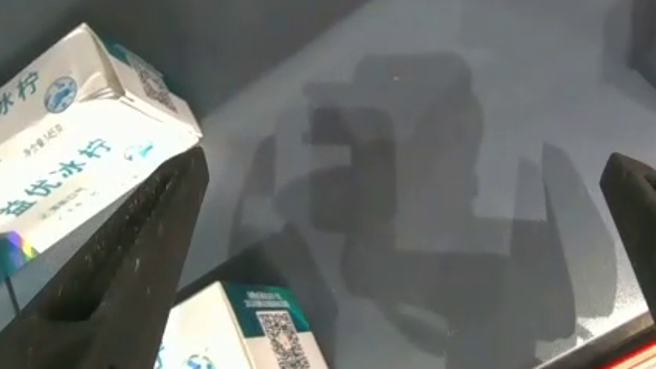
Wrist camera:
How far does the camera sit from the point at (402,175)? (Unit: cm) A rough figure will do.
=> Roughly 19 centimetres.
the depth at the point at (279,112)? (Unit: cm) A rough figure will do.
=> Roughly 22 centimetres.
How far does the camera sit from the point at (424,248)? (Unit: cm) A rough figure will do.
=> Roughly 18 centimetres.
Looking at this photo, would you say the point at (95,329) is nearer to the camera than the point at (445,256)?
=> Yes.
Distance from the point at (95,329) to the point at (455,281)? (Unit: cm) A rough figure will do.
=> Roughly 13 centimetres.
